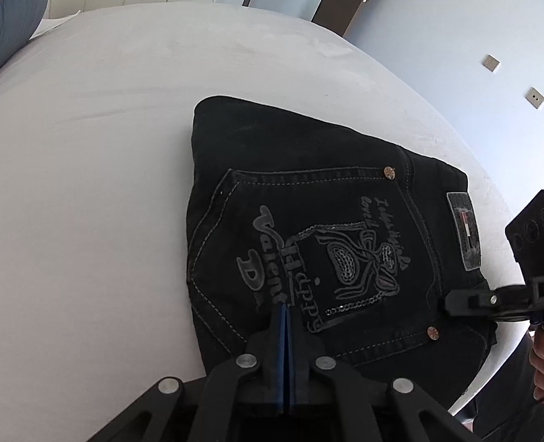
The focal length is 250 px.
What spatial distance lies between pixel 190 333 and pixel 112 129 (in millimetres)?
213

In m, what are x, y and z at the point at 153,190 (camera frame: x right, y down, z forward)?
(-0.092, -0.025, 0.180)

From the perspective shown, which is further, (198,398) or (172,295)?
(172,295)

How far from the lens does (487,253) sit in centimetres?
28.6

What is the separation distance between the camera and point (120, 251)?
0.14 metres

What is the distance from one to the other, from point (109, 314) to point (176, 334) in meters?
0.04

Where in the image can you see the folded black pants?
(317, 226)

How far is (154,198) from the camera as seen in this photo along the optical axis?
0.18 m

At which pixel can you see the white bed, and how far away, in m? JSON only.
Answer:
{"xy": [79, 177], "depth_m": 0.166}

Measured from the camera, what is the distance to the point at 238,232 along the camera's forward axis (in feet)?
0.51

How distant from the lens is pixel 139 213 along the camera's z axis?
0.544 ft

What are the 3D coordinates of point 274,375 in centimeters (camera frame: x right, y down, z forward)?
(0.1, 5.1, 7.2)

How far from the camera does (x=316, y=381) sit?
6.8 cm

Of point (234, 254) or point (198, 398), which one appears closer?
point (198, 398)

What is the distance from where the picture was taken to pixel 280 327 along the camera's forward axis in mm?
98

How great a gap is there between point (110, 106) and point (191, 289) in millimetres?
246

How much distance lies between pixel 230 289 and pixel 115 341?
7.8cm

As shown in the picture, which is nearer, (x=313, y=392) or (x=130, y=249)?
(x=313, y=392)

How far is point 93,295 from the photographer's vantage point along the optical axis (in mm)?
122
